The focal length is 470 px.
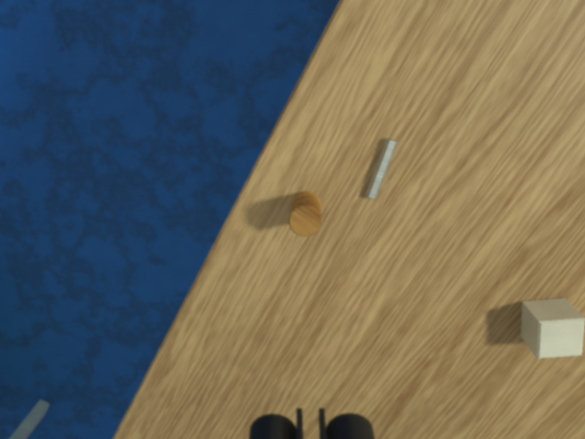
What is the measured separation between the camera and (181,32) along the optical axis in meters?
1.070

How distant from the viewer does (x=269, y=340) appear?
40.0 cm

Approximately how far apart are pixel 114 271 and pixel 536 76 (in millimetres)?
1187

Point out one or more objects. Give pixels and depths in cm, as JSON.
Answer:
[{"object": "block", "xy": [552, 328], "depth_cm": 34.6}, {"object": "cylinder", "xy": [305, 214], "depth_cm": 32.2}]

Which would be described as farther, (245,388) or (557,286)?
(245,388)

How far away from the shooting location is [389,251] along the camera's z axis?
1.204 feet

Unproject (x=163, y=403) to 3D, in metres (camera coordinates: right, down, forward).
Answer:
(-0.118, 0.168, 0.428)

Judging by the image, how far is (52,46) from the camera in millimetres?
1094

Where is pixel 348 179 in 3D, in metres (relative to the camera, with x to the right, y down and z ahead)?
(0.041, -0.030, 0.350)

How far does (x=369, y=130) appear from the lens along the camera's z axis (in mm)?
337

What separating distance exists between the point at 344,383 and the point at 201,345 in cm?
12.8

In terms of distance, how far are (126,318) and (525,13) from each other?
1.268m

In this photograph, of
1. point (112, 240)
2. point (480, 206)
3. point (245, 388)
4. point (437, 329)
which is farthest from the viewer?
point (112, 240)

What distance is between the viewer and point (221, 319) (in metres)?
0.395

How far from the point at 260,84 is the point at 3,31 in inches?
23.99

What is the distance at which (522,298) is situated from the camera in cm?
37.5

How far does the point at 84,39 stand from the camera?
108.6 centimetres

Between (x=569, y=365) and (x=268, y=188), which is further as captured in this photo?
(x=569, y=365)
